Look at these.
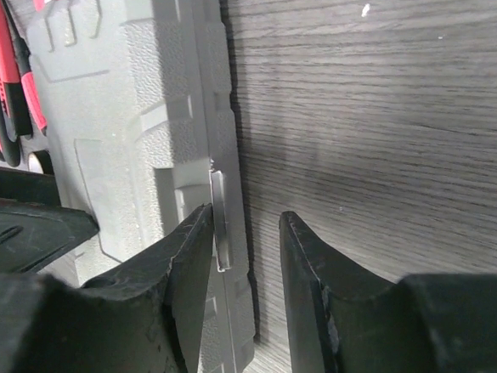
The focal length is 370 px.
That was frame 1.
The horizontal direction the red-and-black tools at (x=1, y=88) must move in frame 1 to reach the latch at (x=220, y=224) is right.
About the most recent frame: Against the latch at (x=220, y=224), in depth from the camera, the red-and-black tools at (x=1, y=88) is farther.
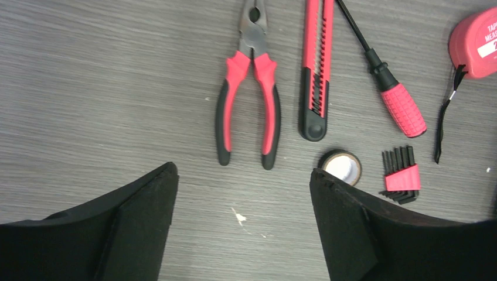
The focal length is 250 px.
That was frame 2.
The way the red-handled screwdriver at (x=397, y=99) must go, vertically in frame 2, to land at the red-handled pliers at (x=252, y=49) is up.
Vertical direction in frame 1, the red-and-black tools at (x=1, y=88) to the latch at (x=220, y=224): down.
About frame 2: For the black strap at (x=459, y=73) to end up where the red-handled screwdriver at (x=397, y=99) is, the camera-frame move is 67 mm to the left, 28 mm down and 9 mm back.
